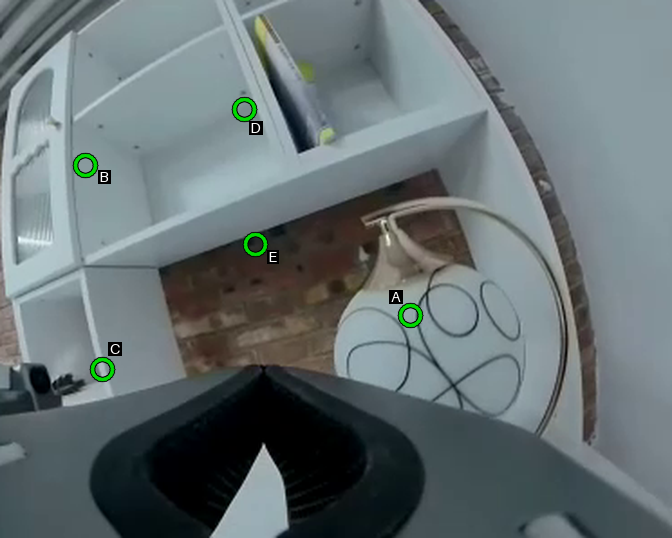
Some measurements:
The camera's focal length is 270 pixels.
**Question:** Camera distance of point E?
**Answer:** 64.7 cm

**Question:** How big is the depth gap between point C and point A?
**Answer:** 19.5 cm

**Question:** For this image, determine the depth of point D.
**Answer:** 57.5 cm

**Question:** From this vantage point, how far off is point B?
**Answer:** 38.2 cm

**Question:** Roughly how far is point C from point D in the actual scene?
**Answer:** 64.8 cm

